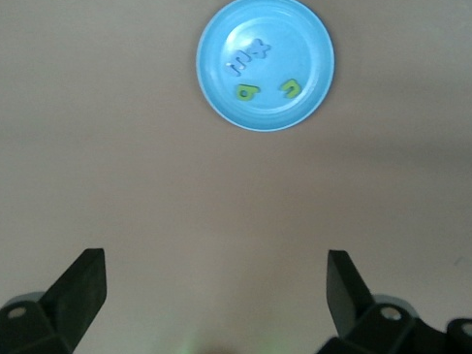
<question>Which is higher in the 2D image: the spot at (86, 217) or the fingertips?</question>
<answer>the spot at (86, 217)</answer>
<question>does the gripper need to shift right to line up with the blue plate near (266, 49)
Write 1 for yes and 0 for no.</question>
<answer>1</answer>
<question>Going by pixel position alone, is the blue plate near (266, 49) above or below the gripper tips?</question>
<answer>above</answer>
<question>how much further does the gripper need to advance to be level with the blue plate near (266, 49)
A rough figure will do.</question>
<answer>about 16 in</answer>
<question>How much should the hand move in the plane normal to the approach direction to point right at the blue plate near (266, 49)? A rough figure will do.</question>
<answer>2 in to the right / 6 in up</answer>
